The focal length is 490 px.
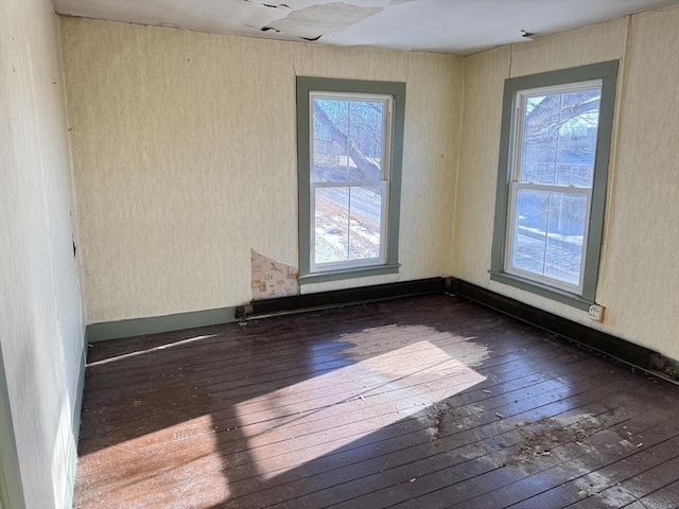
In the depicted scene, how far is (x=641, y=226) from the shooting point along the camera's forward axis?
3.34m

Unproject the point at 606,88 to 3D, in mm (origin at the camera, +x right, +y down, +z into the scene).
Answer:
(1901, -1183, 3465)

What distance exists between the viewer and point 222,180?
400 cm

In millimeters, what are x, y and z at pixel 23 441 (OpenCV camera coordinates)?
(-816, 484, 1257)

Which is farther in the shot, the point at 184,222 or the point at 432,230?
the point at 432,230

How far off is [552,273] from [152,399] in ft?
10.6

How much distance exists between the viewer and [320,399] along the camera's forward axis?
2.98 m

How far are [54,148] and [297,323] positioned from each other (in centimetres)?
228

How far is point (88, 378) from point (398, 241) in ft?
9.72

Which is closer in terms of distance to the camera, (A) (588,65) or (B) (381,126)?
(A) (588,65)

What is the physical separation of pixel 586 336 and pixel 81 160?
4.01 meters

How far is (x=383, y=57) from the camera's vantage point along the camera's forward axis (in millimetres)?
4441

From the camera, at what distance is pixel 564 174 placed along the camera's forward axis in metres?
3.90

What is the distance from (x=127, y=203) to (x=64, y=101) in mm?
812

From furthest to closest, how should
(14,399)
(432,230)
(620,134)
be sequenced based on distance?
1. (432,230)
2. (620,134)
3. (14,399)

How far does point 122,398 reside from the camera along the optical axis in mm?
2955

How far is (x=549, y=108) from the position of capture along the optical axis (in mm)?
4004

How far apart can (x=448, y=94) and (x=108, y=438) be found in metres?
4.12

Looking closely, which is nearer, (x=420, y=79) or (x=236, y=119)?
(x=236, y=119)

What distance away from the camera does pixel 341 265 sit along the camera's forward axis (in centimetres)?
467

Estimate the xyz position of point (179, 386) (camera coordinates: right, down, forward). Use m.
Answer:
(-1.02, 0.84, 3.11)

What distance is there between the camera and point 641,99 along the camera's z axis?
3.27 meters

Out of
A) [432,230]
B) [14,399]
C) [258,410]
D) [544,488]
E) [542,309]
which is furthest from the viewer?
[432,230]
